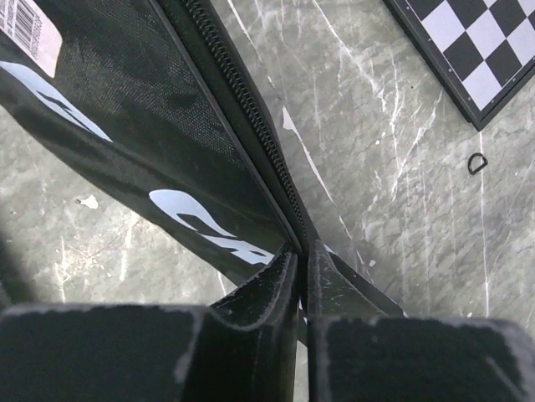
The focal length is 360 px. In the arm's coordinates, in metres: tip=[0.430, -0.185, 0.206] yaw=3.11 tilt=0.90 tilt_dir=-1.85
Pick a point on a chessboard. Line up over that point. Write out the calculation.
Chessboard: pixel (486, 41)
Where the gripper would land: (254, 216)
Gap right in the image: about 0.226 m
Gap up in the image: about 0.177 m
Image right, in the arm's axes = (cos(yaw), sin(yaw)) = (cos(3.11), sin(3.11)) = (-1.000, 0.032)
Image up, in the arm's axes = (-sin(yaw), cos(yaw)) = (-0.032, -1.000)
Move = gap right * image right + gap up * image up = 0.226 * (-1.000, 0.032) + 0.177 * (-0.032, -1.000) = (-0.232, -0.170) m
New position = tip + move = (0.430, -0.185) + (-0.232, -0.170) = (0.198, -0.355) m
Length of the move = sqrt((-0.232)^2 + (-0.170)^2) = 0.288 m
Lined up to begin with (within 0.02 m)? 0.288 >= 0.02, so no
